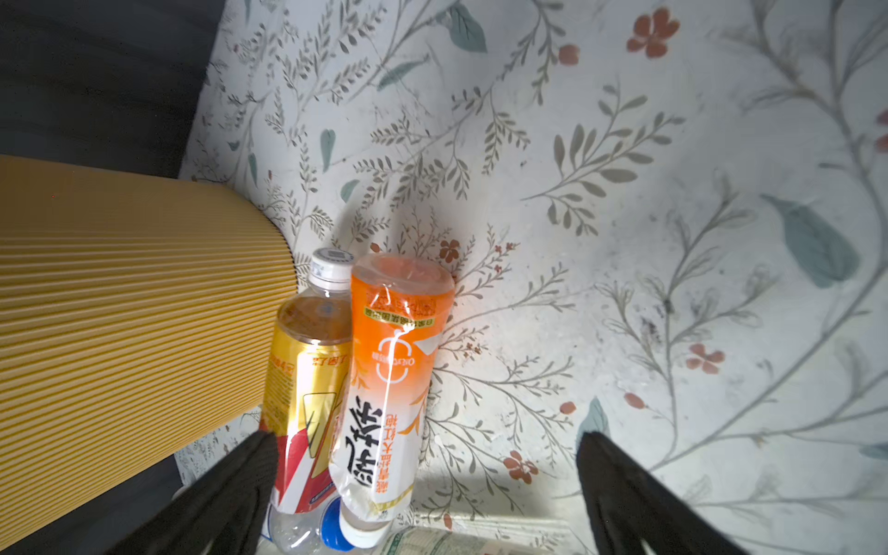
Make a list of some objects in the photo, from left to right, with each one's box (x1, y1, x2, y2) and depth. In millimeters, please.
yellow ridged box: [0, 156, 296, 549], 195 mm
yellow and red bottle: [260, 248, 354, 553], 196 mm
orange and white bottle: [329, 253, 454, 548], 154 mm

